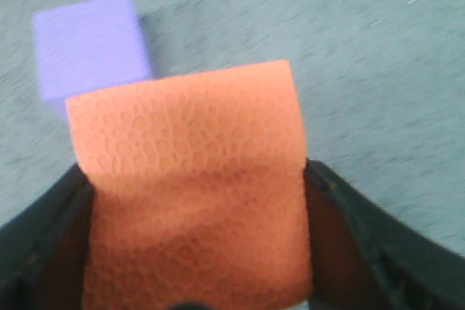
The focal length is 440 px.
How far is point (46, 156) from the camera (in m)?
0.30
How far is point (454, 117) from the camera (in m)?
0.28
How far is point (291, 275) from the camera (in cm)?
10.5
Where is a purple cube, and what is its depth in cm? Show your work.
Position in the image: (90, 46)
Edge pixels: (39, 67), (145, 43)
Size in pixels = sqrt((145 - 39)^2 + (67 - 43)^2) = 109 px
Actual size ≈ 6.2 cm
Depth = focal length * actual size / size in pixels = 440 * 6.2 / 109 = 25.0 cm
